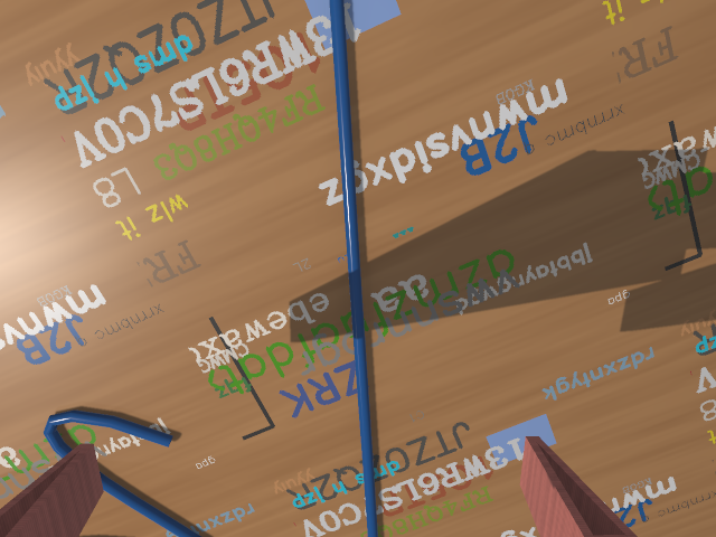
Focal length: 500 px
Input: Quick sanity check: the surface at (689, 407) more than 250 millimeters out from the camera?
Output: no
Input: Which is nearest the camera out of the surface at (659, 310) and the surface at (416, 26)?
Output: surface at (416, 26)
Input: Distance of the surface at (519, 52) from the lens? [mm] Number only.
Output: 142
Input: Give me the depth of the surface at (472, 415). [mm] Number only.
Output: 178
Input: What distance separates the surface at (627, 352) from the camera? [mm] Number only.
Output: 173
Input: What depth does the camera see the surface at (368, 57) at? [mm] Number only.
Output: 140
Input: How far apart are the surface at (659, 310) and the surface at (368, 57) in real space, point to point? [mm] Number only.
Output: 125
